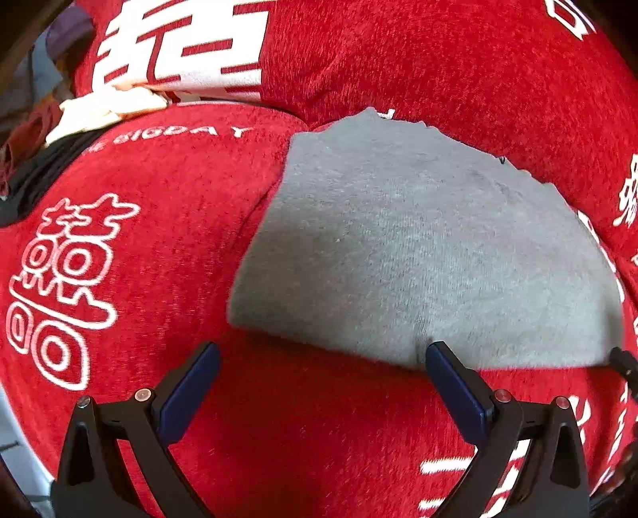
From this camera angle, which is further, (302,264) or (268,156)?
(268,156)

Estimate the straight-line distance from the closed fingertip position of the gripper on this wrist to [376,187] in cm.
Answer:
10.7

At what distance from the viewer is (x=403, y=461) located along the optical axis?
0.305ft

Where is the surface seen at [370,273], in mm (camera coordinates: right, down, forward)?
(26, 0, 127)

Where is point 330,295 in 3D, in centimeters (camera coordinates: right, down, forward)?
(0.5, 1.1, 12.2)

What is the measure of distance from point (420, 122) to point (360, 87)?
0.278 feet

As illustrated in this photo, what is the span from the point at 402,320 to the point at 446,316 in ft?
0.084

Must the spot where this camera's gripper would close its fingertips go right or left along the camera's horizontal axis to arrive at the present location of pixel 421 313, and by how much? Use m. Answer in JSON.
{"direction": "right", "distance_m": 0.052}

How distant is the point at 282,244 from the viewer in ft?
0.438

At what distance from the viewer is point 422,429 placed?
0.335ft

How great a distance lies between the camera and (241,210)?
7.00 inches

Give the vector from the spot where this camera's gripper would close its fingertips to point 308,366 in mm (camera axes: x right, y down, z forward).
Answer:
(-6, 13, -10)

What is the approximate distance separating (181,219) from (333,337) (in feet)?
0.451

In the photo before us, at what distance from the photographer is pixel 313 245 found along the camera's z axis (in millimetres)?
133

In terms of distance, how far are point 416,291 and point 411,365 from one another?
0.039 metres

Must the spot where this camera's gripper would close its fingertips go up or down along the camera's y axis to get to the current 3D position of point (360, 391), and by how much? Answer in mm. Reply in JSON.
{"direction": "down", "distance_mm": 25}

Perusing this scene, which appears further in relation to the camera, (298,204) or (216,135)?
(216,135)

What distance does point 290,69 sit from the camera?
22.5 centimetres

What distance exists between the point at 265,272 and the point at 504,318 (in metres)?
0.141

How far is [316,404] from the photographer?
0.109 metres

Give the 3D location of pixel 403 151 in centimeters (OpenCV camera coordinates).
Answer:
(7.7, -11.2, 19.8)

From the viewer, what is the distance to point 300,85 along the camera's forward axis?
0.814ft

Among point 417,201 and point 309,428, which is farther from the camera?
point 417,201

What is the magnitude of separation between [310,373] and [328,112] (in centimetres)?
30.7

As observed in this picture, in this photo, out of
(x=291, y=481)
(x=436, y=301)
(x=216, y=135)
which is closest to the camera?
(x=291, y=481)

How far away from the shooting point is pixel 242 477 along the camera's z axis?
0.085 m

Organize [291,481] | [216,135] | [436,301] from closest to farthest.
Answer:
[291,481] → [436,301] → [216,135]
